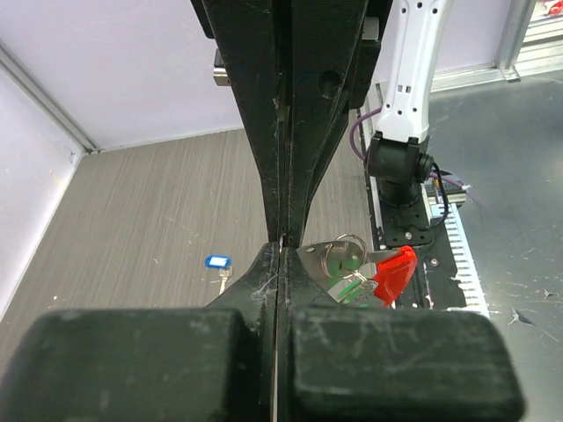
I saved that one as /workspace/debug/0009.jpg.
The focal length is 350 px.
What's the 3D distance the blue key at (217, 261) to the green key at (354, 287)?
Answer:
449 mm.
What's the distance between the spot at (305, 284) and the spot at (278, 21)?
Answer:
79 mm.
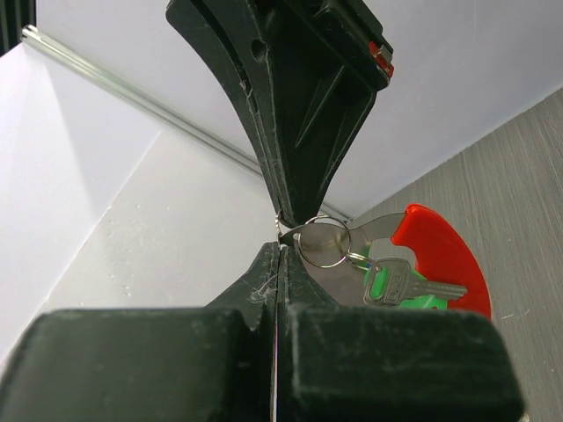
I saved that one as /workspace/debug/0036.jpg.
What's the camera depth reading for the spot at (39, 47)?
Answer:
792 mm.
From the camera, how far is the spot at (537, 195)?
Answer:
525 mm.
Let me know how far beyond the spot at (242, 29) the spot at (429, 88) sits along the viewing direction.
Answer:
556 mm.
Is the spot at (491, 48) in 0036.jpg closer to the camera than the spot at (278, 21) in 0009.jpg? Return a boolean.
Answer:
False
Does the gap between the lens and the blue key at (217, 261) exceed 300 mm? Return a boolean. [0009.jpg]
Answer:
True
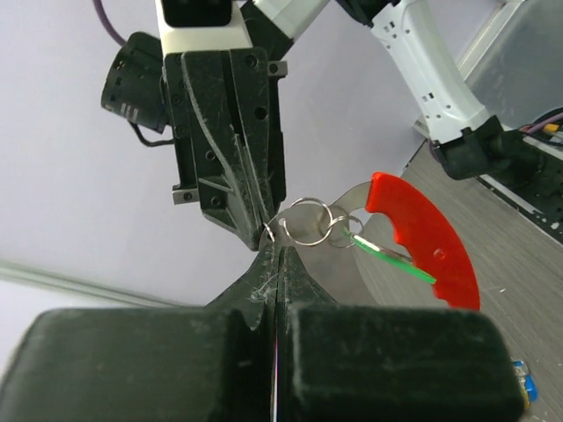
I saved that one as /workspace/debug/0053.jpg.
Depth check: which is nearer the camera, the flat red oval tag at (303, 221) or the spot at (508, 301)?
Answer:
The flat red oval tag at (303, 221).
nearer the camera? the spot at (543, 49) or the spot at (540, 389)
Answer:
The spot at (540, 389).
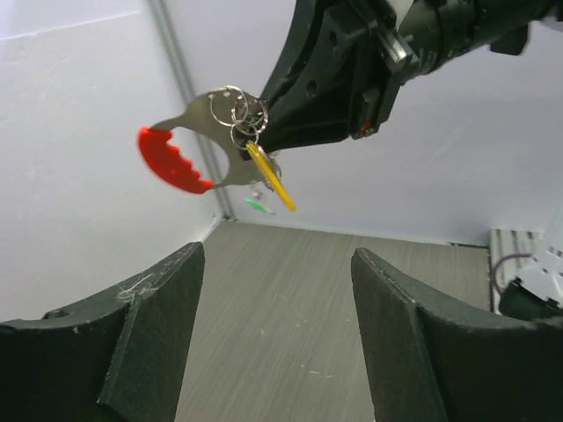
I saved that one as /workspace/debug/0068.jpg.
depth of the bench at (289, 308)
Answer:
715 mm.
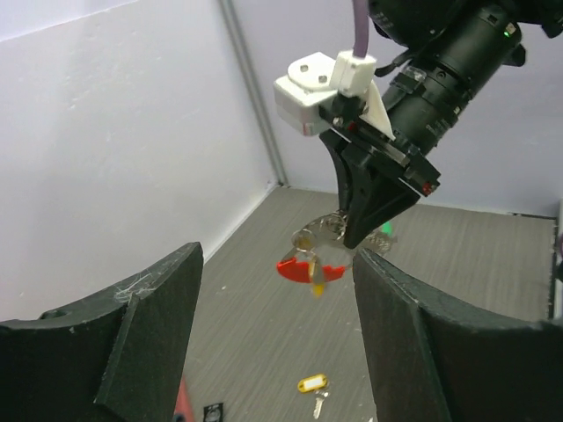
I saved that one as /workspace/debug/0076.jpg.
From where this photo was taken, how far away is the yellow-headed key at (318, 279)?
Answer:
329 mm.
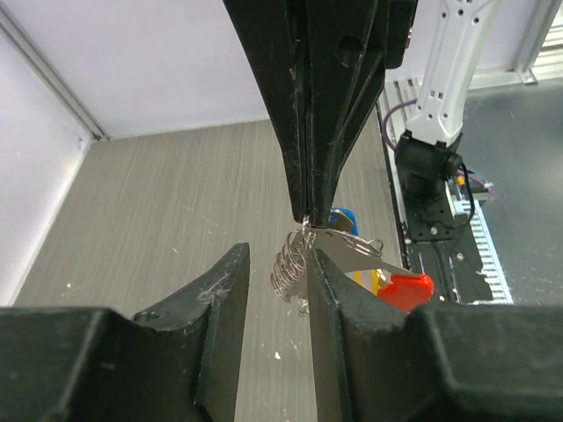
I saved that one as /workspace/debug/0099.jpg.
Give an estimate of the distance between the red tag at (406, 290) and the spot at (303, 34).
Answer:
140 mm.
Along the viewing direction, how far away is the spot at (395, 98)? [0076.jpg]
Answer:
250 mm.
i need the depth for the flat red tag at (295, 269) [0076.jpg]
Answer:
324 mm.
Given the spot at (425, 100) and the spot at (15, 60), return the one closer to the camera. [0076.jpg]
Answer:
The spot at (425, 100).
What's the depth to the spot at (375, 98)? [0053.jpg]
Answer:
738 mm.
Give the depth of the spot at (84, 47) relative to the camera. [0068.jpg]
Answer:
655 mm.
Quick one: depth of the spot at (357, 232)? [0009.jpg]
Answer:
567 mm.
